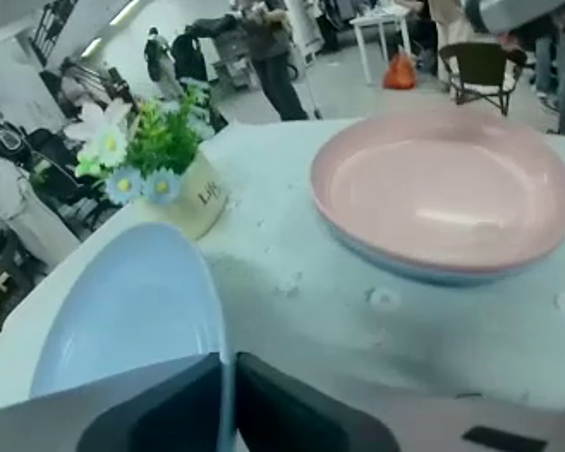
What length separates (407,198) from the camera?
261 millimetres

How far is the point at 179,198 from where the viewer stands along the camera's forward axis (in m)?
0.272

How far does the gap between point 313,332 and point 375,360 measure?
0.049 metres

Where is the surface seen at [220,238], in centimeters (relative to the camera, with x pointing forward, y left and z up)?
(30.1, 7.3, -1.4)

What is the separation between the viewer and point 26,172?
1043 mm

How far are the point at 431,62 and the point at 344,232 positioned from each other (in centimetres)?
359.4

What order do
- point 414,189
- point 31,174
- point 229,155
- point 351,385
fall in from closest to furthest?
point 351,385, point 414,189, point 229,155, point 31,174

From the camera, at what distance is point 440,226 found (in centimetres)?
22.5

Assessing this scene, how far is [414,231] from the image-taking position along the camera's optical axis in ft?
0.756

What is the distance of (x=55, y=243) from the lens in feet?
3.967

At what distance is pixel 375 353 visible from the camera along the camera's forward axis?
0.563 ft

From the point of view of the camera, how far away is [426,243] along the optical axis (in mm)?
217

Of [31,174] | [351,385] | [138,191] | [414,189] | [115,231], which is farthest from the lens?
[31,174]

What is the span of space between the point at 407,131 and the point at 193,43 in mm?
1860

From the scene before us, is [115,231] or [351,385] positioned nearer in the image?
[351,385]

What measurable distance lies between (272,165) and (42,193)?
5.305ft

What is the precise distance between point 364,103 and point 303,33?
10.540 ft

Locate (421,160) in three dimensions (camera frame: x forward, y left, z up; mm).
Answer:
(294, -165, 75)

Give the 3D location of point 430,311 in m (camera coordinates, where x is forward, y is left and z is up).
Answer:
(0.181, -0.110, -0.062)

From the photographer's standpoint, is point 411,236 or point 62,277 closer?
point 411,236

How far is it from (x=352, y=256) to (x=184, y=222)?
18.7 centimetres

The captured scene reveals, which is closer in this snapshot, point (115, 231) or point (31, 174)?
point (115, 231)

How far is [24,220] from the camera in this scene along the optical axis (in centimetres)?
103.5
